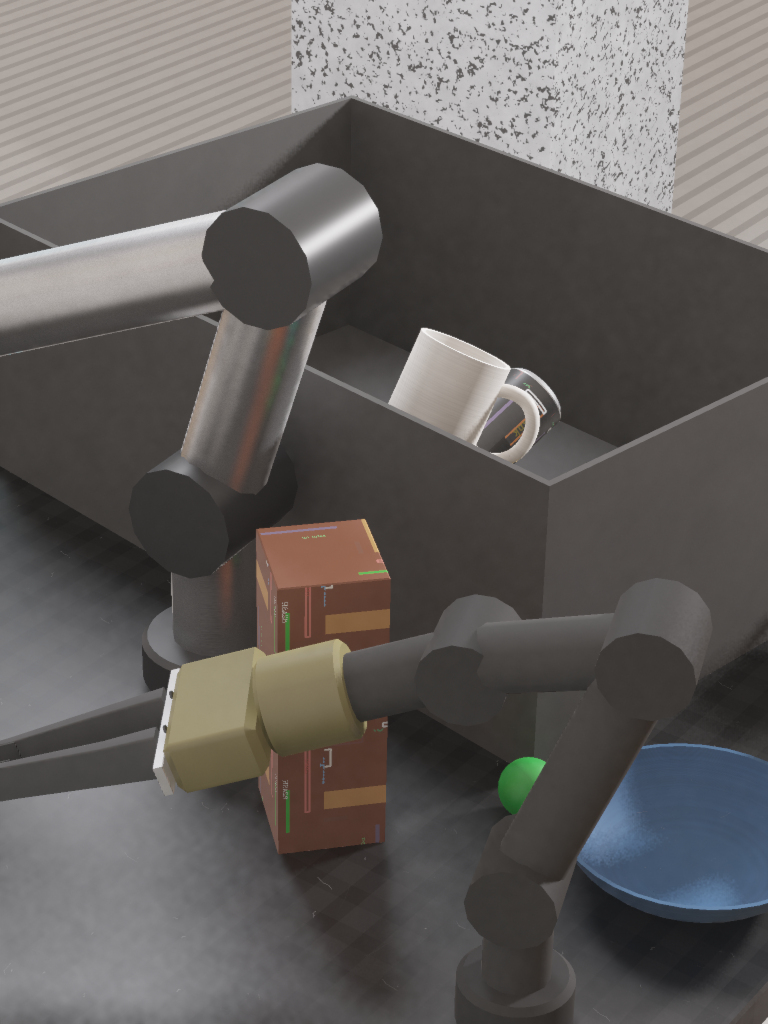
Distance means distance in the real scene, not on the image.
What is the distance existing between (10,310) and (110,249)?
7.7 cm

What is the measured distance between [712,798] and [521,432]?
1.097ft

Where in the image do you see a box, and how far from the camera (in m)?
(308,609), 1.456 m

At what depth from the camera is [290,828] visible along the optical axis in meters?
1.53

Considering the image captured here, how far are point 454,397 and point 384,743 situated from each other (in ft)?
0.94

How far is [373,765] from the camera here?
1522 mm

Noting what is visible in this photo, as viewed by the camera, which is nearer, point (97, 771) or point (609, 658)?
point (609, 658)

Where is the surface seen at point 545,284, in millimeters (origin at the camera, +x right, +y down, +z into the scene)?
(134, -189, 2025)

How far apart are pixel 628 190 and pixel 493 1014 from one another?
10.077ft

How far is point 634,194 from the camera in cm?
431.8

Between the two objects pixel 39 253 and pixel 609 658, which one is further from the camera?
pixel 39 253

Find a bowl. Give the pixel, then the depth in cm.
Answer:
(686, 835), 155.9 cm

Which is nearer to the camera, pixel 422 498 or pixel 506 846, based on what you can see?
pixel 506 846

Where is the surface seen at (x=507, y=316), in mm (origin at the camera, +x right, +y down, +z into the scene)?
(105, -166, 2071)

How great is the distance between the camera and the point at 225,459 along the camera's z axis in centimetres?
159.3

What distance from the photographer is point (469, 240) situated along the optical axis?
6.806 ft

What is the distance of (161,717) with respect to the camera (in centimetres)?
141.7

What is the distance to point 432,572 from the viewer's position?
162.4cm

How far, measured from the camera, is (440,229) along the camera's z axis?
2.10 m
